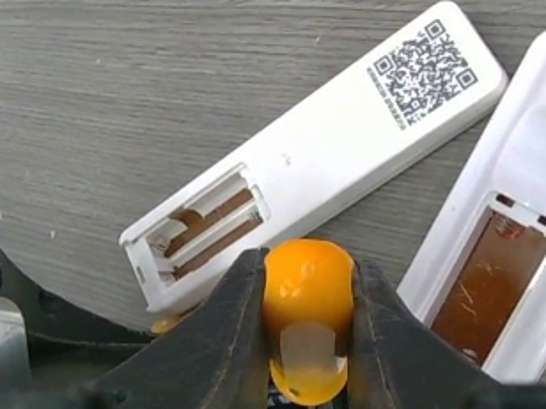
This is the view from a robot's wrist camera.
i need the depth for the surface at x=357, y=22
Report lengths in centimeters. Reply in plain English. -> The surface at x=357, y=22 has a depth from the camera of 24.9 cm.
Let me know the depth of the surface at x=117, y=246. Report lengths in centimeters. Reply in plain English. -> The image puts the surface at x=117, y=246 at a depth of 29.1 cm.
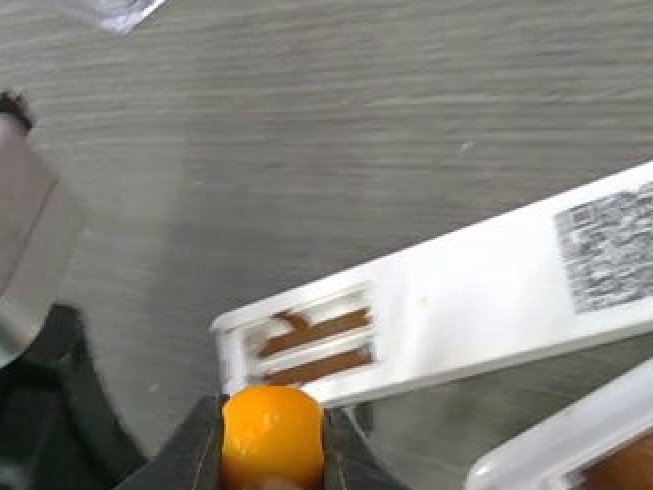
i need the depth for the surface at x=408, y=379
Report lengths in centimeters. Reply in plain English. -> The surface at x=408, y=379 has a depth from the camera of 20.4 cm.
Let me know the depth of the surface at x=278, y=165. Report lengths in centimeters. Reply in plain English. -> The image puts the surface at x=278, y=165 at a depth of 27.0 cm.
